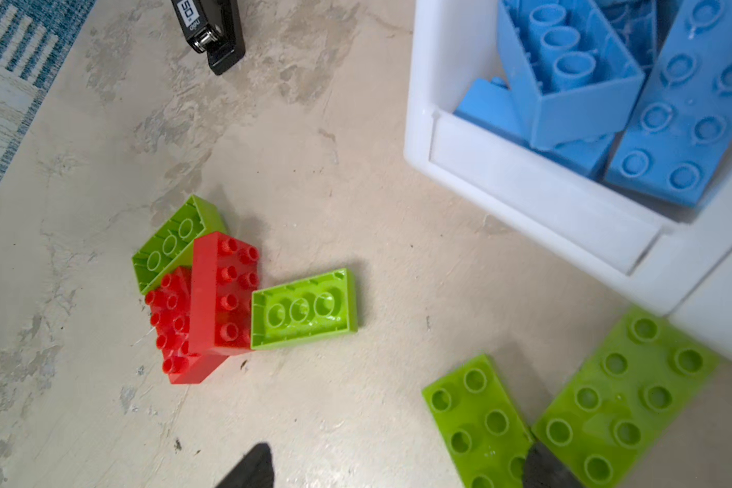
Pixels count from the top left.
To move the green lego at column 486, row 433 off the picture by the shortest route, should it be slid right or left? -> right
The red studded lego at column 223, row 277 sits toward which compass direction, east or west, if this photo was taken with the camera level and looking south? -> east
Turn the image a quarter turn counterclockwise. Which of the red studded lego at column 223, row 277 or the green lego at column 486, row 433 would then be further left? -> the red studded lego
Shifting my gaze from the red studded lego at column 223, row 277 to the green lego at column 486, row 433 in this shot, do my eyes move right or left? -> right
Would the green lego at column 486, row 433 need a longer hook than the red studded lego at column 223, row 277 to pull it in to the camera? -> no
